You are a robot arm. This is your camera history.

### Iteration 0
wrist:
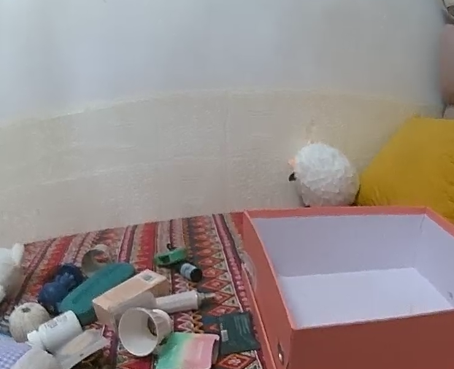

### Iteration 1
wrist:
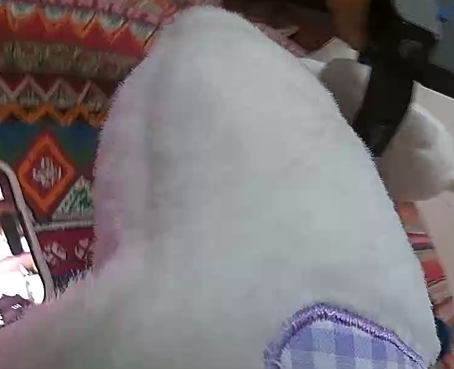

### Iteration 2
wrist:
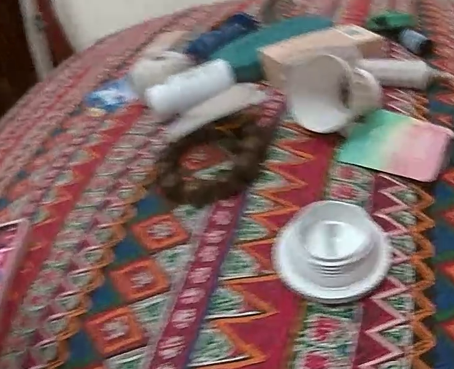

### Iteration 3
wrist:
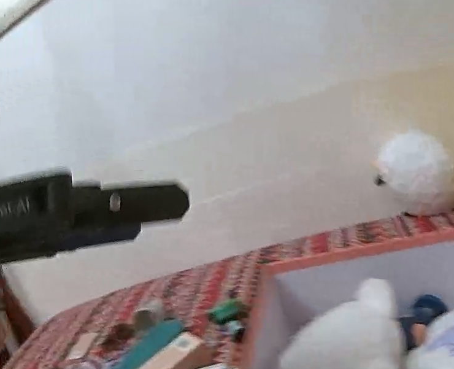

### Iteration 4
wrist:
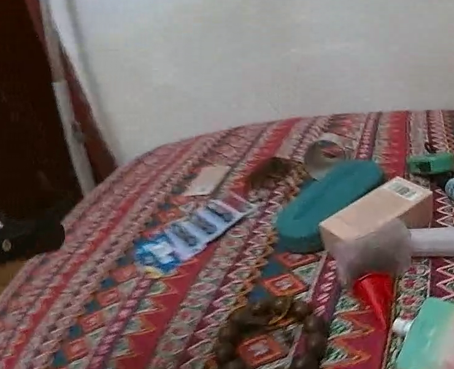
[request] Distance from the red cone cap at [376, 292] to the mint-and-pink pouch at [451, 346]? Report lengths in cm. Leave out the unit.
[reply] 9
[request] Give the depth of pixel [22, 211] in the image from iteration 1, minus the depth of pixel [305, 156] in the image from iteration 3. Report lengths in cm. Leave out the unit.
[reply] -77
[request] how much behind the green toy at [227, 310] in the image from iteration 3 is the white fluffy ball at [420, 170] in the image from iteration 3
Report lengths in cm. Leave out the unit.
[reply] 11
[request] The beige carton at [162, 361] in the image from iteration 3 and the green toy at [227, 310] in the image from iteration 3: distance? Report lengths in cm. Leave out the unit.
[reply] 15
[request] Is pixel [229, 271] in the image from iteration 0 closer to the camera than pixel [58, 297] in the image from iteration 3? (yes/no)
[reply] yes
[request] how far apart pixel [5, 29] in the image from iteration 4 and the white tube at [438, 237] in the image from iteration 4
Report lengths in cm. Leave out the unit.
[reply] 140
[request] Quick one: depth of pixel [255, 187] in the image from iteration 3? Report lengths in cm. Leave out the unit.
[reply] 91
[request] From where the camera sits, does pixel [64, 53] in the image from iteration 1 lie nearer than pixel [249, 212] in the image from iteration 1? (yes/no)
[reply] no
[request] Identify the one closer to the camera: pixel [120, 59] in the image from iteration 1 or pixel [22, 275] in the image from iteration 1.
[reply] pixel [22, 275] in the image from iteration 1
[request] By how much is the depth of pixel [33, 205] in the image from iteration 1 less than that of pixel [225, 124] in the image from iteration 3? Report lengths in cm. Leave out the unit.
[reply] 79
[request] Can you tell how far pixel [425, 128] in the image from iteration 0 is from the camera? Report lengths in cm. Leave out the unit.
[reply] 96
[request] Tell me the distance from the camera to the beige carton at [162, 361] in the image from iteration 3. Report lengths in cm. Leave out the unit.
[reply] 52
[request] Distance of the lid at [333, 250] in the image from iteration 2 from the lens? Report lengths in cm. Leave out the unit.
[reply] 20
